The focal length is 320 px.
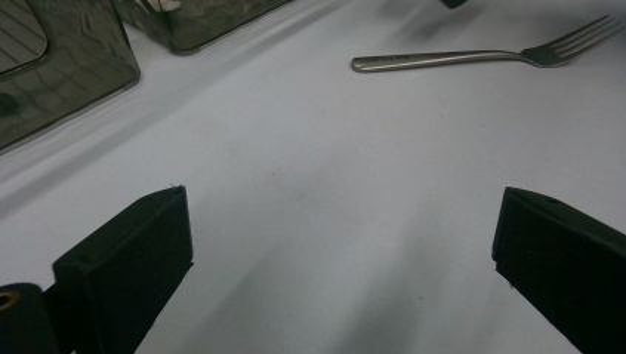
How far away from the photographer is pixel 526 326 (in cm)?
12.0

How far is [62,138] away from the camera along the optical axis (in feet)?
0.495

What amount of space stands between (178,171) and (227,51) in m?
0.096

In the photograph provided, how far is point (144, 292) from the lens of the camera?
6.7 cm

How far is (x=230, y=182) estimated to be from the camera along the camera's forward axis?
0.476ft

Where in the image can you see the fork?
[474, 57]

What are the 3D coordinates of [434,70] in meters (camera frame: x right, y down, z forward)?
(0.081, -0.071, 0.214)

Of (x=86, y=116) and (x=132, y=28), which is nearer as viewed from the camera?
(x=86, y=116)

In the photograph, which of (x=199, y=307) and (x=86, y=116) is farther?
(x=86, y=116)

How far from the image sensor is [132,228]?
6.5 centimetres

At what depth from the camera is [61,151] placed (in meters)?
0.146

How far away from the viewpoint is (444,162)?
0.544 feet

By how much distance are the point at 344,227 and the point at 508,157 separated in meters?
0.104

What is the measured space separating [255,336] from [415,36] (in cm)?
22.5

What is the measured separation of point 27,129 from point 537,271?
0.201 meters

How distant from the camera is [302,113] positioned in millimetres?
177

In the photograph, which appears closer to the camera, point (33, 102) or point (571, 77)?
point (33, 102)

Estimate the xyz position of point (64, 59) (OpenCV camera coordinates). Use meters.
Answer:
(-0.111, -0.052, 0.143)
